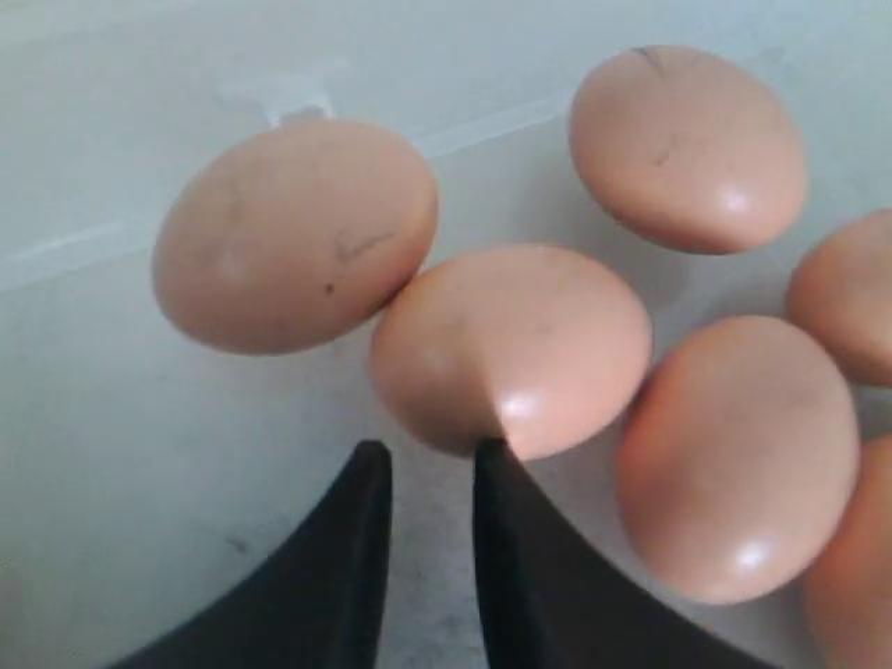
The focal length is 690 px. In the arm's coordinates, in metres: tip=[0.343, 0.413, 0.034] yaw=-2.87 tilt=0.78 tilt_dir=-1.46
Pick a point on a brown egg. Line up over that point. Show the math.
Brown egg: at (686, 147)
Where the gripper would land: (411, 512)
Error right in the picture ~ 0.047 m
Error up in the picture ~ 0.067 m
Picture right, in the arm's axes = (cos(yaw), sin(yaw)) = (cos(-2.87), sin(-2.87)) = (-0.963, -0.268)
Picture up, in the arm's axes = (-sin(yaw), cos(yaw)) = (0.268, -0.963)
Move = error right * picture right + error up * picture up = 0.047 * (-0.963, -0.268) + 0.067 * (0.268, -0.963) = (-0.027, -0.077) m
New position = tip + move = (0.343, 0.413) + (-0.027, -0.077) = (0.316, 0.336) m
Distance to move = sqrt((-0.027)**2 + (-0.077)**2) = 0.082 m
Lined up to begin with (within 0.02 m)? 0.082 >= 0.02, so no
